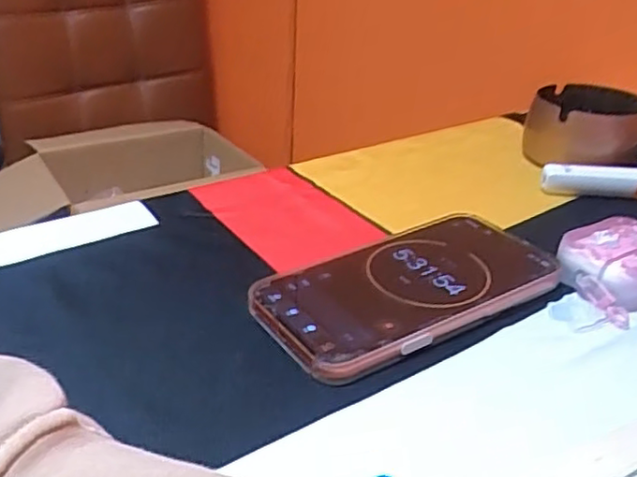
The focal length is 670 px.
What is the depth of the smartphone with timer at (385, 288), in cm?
36.3
